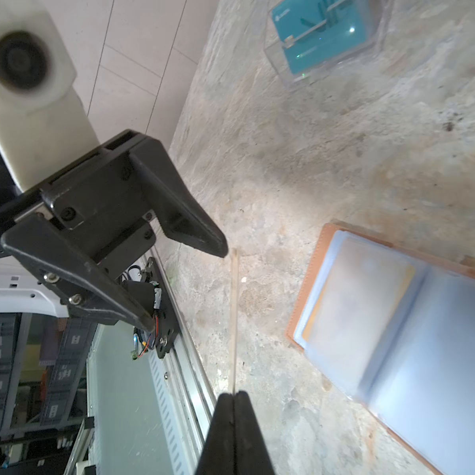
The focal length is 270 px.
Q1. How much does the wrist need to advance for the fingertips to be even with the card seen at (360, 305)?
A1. 9 cm.

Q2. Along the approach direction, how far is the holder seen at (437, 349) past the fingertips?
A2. 5 cm.

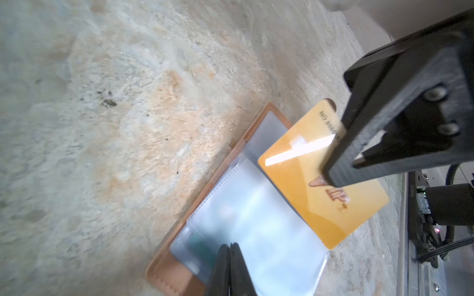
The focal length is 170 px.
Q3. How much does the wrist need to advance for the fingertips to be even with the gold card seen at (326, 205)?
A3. 2 cm.

